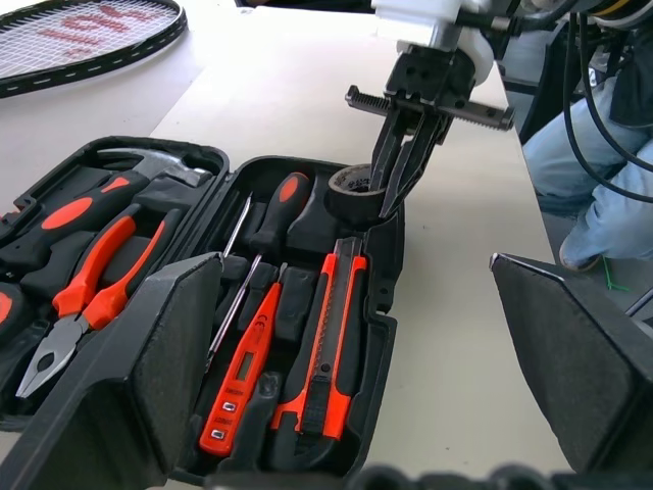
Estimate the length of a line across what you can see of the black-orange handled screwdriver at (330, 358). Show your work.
True size ≈ 3.4 cm
Edge pixels: (300, 348), (357, 367)
Size in the image = √((357 − 300)² + (367 − 348)²) = 60 px
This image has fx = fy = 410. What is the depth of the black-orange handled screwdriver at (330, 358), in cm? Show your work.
Depth = focal length × true size / size in the image = 410 × 3.4 / 60 = 23.2 cm
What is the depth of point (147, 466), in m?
0.067
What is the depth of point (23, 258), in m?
0.266
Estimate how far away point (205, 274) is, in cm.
9.1
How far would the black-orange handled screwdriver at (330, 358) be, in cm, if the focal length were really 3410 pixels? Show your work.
Depth = focal length × true size / size in the image = 3410 × 3.4 / 60 = 193.2 cm
